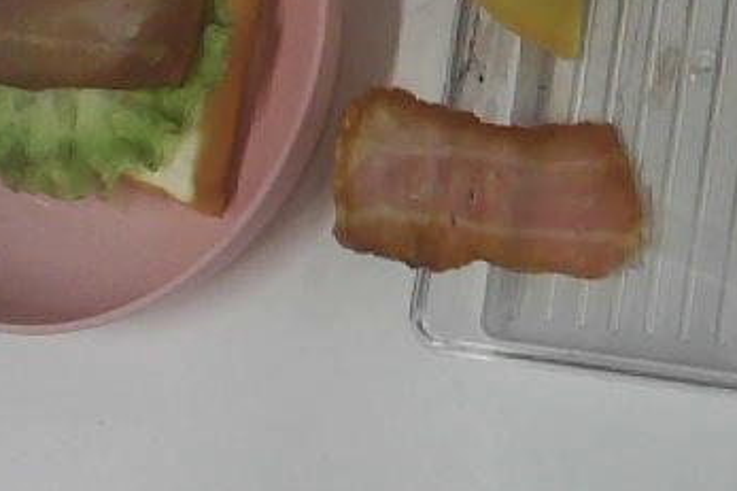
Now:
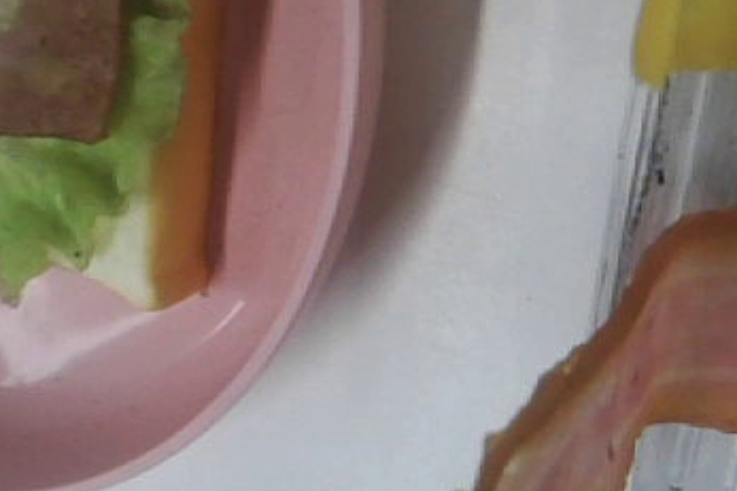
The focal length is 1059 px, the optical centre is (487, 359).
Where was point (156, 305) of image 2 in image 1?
[193, 201]
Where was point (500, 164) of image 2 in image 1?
hidden
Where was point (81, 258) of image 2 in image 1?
[153, 166]
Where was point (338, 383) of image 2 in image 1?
[300, 274]
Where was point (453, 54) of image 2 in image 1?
[381, 68]
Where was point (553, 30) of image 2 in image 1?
[436, 52]
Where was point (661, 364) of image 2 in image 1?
[480, 172]
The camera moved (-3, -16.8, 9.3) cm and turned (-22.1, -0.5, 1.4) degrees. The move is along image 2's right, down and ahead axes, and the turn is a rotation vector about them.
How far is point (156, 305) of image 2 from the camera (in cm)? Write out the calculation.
In image 1: (193, 201)
Lens distortion: small
With the camera's turn undone = (193, 201) rotated by (22.1, 0.5, -1.4) degrees = (151, -257)
Shift in y = -257 − 305 = -562 px
Pixels from centre = -257 − 359 = -616 px
Depth = (focal length × move down − pixels from centre × move ahead) ÷ shift = (1059 × (-16.8) − (-616) × 9.3) ÷ (-562) = (-17791.2 − (-5728.8)) ÷ (-562) = -12062.4 ÷ (-562) = 21.5 cm
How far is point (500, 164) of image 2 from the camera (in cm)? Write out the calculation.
In image 1: hidden, so can't triangulate
Depth by eye ≈ 20.9 cm
